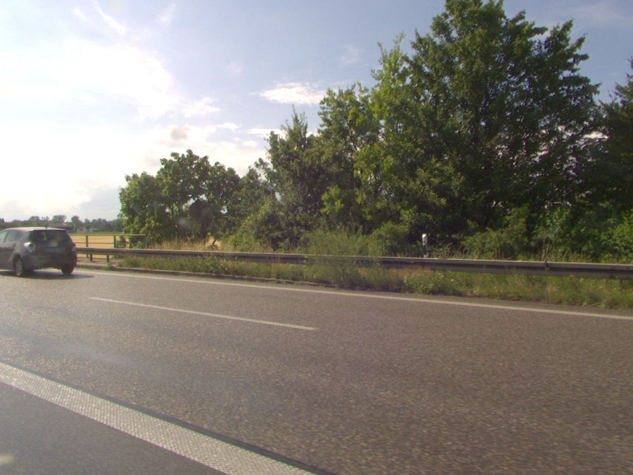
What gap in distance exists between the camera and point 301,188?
62.8ft

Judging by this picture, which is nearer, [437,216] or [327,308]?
[327,308]

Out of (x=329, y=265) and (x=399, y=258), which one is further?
(x=399, y=258)

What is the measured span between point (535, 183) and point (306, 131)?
9.32 metres

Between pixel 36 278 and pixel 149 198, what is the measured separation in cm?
1616

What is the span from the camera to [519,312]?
28.6 feet

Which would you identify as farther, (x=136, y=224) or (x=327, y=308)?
(x=136, y=224)

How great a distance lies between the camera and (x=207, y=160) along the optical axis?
30.1 meters

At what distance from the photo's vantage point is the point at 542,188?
1397 centimetres

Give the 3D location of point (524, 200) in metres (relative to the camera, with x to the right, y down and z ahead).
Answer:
(6.09, -1.05, 14.12)

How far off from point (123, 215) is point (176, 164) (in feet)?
19.8

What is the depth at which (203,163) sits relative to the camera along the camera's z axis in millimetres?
28673

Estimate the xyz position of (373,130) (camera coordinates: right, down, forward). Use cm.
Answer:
(212, -384, 1767)

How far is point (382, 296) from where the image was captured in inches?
431

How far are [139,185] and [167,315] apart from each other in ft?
75.0

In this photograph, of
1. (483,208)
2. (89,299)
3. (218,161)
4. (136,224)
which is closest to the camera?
(89,299)

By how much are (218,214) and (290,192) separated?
855cm

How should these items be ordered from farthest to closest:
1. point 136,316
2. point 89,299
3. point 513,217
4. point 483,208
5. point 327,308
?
point 483,208, point 513,217, point 89,299, point 327,308, point 136,316

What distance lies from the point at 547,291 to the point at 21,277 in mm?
14966

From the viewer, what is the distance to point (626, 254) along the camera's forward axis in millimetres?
12295

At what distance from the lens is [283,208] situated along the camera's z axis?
2050 cm

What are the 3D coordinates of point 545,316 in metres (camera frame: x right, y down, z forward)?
(4.00, 1.33, 8.48)

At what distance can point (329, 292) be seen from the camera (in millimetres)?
11453
